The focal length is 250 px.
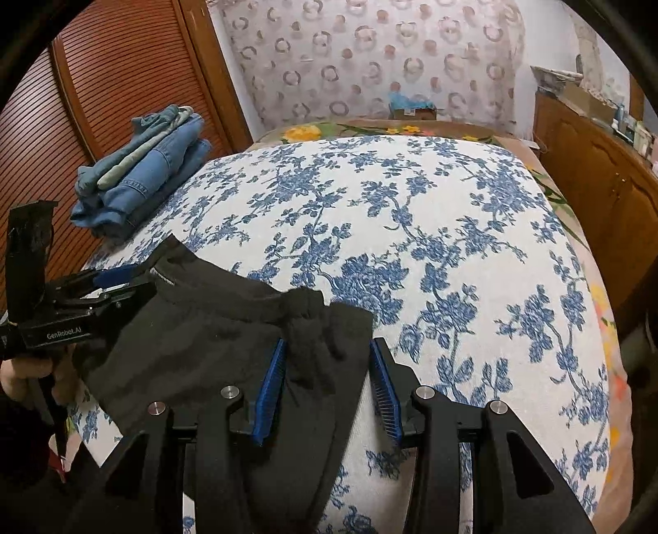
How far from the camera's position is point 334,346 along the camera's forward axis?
128mm

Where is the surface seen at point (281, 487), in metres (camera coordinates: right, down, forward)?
(-0.019, 0.090, 0.085)

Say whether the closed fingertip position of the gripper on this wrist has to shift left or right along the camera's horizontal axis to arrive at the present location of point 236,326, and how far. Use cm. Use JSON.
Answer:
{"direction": "left", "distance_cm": 5.7}

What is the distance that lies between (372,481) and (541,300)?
0.15 metres

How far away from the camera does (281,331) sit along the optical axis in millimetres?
145

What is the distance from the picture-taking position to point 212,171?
0.38 m

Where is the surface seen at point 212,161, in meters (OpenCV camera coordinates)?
(-0.215, -0.229, 0.416)

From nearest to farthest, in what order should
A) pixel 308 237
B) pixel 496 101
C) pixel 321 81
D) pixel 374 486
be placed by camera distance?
pixel 374 486, pixel 308 237, pixel 496 101, pixel 321 81

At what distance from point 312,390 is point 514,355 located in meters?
0.11

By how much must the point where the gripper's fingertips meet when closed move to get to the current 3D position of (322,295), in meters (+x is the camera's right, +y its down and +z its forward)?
(-0.003, -0.029, 0.025)

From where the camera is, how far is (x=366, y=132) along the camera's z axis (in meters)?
1.07

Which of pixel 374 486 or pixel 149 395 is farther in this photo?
pixel 149 395

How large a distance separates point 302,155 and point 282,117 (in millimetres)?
2043

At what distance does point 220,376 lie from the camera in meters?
0.13

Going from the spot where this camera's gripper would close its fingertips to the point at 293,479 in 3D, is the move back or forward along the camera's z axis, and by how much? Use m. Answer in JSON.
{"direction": "back", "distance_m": 0.041}

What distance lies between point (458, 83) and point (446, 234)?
74.95 inches

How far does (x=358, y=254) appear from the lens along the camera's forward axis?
0.602 feet

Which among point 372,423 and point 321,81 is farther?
point 321,81

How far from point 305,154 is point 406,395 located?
328 millimetres

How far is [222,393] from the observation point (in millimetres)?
78

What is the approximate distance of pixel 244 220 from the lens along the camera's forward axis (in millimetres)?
247

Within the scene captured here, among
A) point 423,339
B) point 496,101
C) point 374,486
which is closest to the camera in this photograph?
point 374,486

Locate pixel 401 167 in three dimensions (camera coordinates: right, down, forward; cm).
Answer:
(8.4, -12.8, 25.7)

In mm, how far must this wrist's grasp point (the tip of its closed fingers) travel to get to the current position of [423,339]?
53

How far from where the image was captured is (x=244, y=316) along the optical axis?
0.16 m

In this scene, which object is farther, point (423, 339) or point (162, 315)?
point (162, 315)

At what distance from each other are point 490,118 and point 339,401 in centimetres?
209.8
